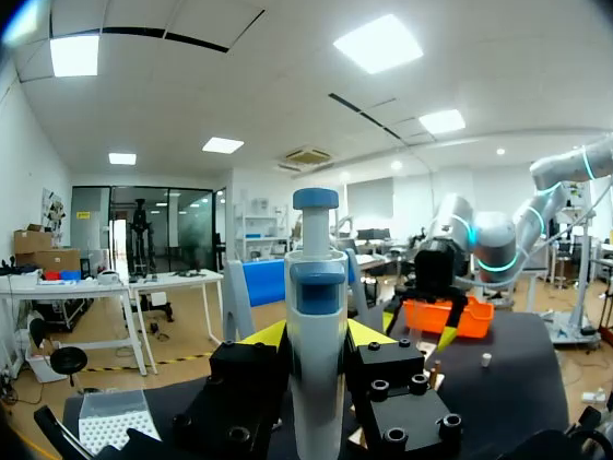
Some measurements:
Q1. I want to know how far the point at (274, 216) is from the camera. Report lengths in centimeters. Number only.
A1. 534.8

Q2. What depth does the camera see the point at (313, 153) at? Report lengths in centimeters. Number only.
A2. 440.6

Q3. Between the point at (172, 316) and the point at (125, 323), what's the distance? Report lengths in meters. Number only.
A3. 0.718

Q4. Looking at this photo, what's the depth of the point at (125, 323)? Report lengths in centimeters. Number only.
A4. 208.2

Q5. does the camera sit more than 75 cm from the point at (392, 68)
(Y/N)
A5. Y

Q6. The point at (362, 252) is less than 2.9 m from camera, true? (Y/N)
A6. N

